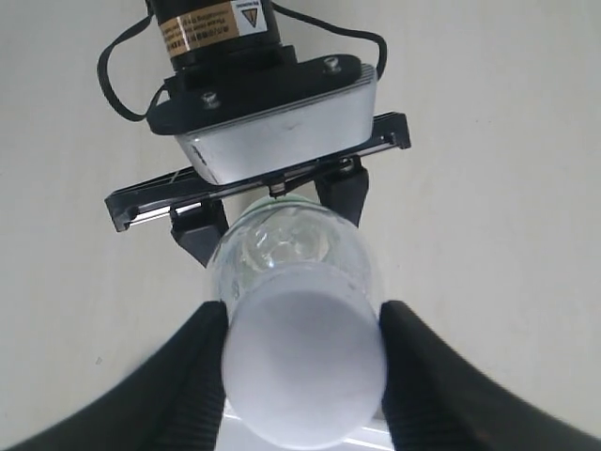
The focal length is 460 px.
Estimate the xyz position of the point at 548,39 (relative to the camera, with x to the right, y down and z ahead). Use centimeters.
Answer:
(23.2, -15.5, 43.3)

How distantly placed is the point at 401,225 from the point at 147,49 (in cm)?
25.6

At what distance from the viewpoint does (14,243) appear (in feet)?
1.107

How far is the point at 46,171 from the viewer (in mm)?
355

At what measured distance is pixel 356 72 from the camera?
0.168 meters

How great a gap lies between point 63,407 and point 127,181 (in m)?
0.160

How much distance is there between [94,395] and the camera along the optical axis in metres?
0.310

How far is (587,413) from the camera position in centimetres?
33.2

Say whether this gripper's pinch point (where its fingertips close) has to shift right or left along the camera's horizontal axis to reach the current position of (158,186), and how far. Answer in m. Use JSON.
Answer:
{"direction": "left", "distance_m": 0.073}

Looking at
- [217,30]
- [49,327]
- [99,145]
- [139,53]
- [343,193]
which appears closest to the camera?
[217,30]

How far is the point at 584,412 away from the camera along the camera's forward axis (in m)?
0.332

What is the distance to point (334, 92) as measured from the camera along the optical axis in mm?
165

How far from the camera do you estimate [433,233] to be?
1.196ft

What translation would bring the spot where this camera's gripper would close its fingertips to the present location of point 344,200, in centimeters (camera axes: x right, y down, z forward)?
(2.3, -3.7, 12.8)

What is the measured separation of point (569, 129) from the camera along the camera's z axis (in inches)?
15.96

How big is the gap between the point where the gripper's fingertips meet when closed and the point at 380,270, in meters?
0.240

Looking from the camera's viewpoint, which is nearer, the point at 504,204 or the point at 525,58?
the point at 504,204

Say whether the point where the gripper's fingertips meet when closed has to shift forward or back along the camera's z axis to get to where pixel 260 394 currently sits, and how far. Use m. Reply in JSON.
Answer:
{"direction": "back", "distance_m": 0.044}

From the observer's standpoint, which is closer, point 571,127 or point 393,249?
point 393,249

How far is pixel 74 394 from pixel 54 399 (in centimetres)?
1.3

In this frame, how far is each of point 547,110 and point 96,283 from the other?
1.296ft

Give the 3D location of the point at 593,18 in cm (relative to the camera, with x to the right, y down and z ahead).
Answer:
(28.3, -18.1, 44.6)

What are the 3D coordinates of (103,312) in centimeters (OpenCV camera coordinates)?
(-13.6, 7.3, 32.6)

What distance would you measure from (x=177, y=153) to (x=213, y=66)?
165 millimetres

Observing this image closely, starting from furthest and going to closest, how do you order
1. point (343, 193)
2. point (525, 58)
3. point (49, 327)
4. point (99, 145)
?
point (525, 58) > point (99, 145) > point (49, 327) > point (343, 193)

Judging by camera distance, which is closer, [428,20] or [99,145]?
[99,145]

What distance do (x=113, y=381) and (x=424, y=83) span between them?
1.110 ft
